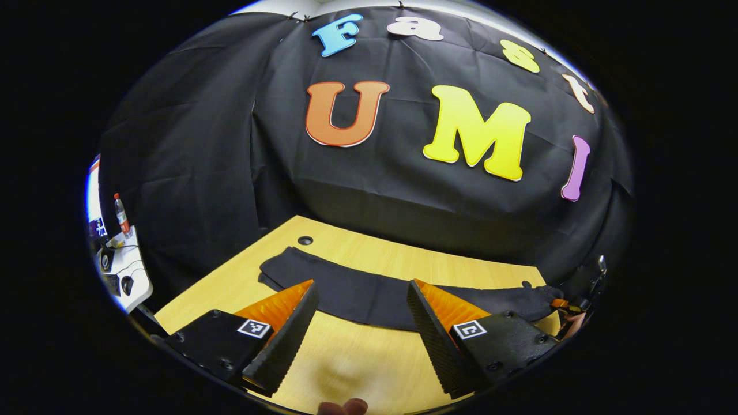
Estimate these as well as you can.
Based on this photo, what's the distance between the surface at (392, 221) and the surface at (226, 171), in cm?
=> ~71 cm
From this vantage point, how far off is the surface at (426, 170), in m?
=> Roughly 0.52 m from the viewpoint.
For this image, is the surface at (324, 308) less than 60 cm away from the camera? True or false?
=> True
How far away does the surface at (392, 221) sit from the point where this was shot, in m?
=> Estimated at 0.62 m.
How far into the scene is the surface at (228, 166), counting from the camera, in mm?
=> Approximately 587 mm.
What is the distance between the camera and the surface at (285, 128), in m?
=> Close to 0.59 m.
